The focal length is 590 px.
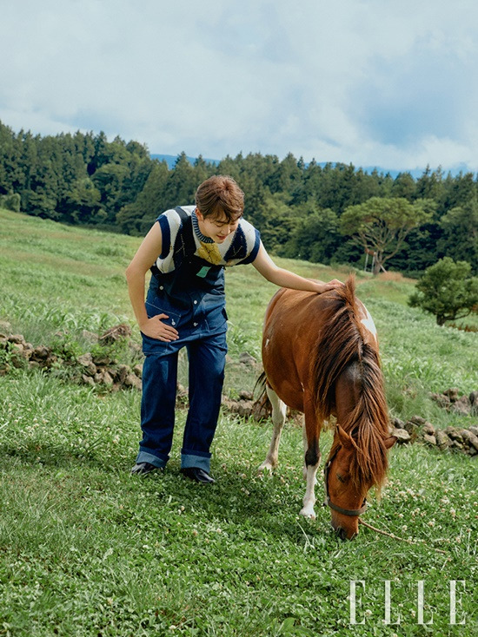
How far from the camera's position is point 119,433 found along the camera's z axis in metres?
5.09

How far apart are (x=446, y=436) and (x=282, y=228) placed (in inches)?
2755

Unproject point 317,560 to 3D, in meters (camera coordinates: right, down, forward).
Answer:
(0.46, 1.43, 3.49)

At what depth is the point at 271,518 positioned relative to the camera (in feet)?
13.1

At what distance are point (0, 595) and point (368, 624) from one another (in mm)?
1792

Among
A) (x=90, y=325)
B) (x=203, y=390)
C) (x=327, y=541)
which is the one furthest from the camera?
(x=90, y=325)

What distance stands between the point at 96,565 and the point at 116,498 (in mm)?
845

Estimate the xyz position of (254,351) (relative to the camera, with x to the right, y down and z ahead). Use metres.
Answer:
(0.27, 0.58, 10.45)

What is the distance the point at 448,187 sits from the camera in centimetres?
7019

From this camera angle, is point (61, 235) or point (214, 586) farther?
point (61, 235)

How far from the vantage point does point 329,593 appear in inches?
126

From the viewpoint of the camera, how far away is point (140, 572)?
3107mm

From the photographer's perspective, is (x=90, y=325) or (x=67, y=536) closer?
(x=67, y=536)

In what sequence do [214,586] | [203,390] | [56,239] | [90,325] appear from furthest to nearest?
[56,239] → [90,325] → [203,390] → [214,586]

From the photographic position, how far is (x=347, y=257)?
66.9 m

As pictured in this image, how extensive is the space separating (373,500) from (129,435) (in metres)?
2.10

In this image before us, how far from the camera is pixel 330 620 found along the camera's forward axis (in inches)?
118

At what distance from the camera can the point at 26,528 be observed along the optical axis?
328 cm

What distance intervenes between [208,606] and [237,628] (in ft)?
0.71

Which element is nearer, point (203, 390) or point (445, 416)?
point (203, 390)

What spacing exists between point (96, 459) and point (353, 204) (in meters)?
70.2

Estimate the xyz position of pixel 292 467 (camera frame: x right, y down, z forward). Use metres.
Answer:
(0.46, 1.28, 5.09)

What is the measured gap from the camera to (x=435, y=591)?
11.1ft
